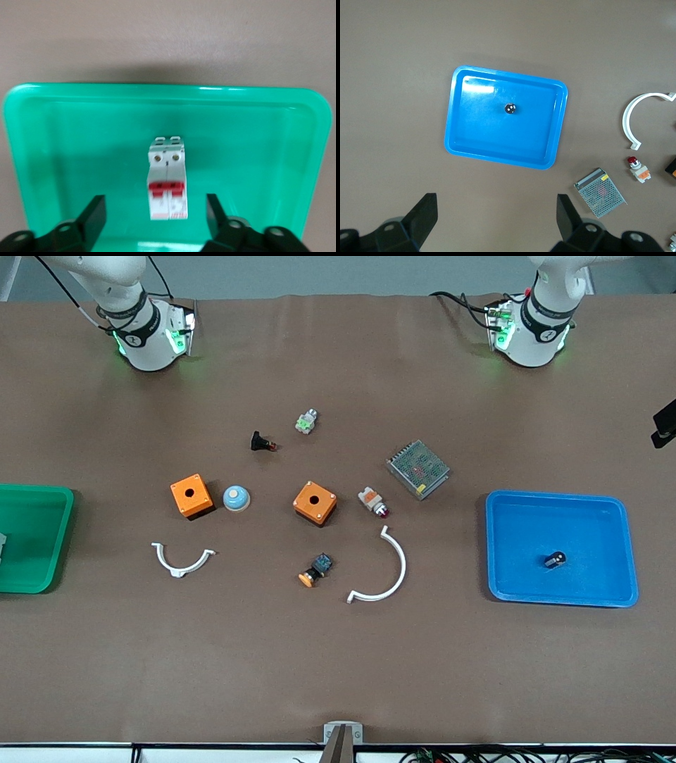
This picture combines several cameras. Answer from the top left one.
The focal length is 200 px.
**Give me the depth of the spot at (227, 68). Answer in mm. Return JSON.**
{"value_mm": 213}

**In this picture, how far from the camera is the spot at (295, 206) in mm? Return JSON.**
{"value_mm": 227}

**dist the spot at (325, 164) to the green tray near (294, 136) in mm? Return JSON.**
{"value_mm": 62}

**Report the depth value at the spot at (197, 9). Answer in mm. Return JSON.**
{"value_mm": 198}

